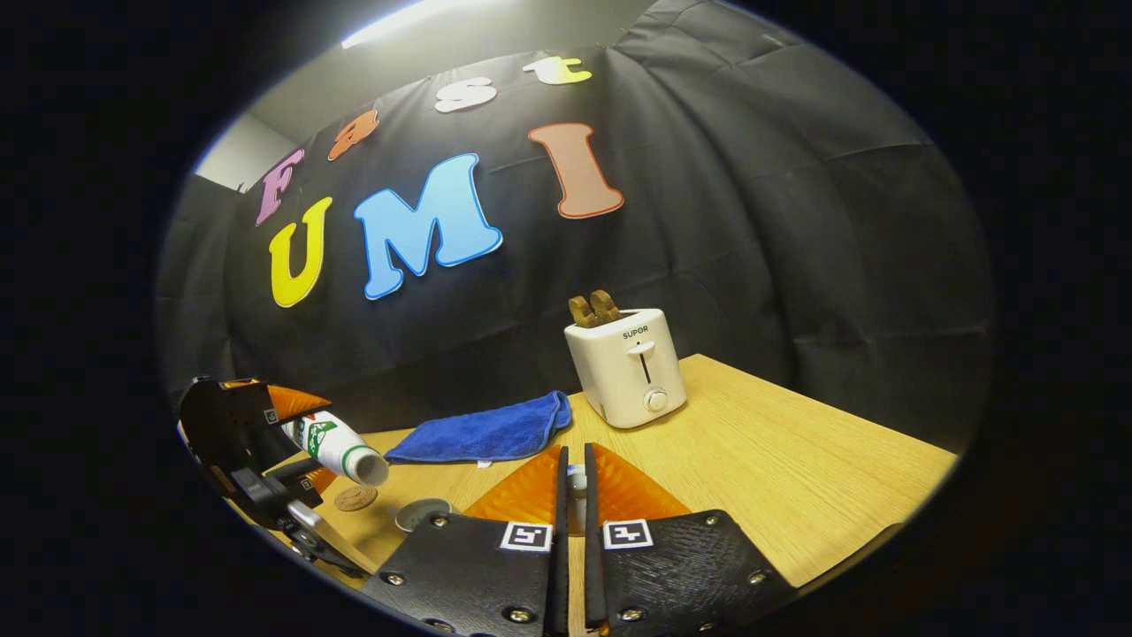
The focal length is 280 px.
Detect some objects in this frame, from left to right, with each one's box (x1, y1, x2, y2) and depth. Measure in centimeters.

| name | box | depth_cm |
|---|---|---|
| blue towel | [384, 390, 571, 464] | 39.9 |
| white toaster | [564, 309, 686, 428] | 35.2 |

